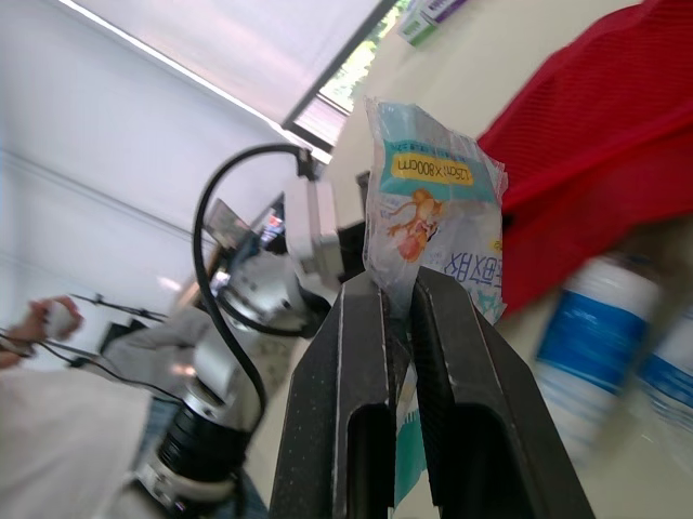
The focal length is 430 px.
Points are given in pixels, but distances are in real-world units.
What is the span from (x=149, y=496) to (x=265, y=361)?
0.119 m

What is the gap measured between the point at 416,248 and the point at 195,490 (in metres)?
0.286

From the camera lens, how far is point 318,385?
62mm

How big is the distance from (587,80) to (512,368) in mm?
239

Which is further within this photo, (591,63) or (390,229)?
(591,63)

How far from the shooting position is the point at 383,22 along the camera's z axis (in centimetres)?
87.7

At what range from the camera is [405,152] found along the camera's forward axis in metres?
0.090

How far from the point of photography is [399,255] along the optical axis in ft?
0.268

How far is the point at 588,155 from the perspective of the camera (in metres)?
0.218

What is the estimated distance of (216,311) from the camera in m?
0.259

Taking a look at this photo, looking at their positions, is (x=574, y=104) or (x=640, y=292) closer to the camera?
(x=640, y=292)

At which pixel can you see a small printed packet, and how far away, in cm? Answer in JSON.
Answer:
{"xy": [433, 207], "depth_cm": 9.2}

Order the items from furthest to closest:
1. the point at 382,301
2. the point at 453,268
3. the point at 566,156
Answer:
1. the point at 566,156
2. the point at 453,268
3. the point at 382,301

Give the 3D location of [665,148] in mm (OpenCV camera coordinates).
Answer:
(144, -51, 190)

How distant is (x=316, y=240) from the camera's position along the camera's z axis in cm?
20.4

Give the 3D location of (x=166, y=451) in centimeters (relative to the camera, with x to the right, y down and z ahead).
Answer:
(-12.7, 13.3, 29.3)

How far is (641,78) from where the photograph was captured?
0.212 m

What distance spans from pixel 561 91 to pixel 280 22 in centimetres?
93.7
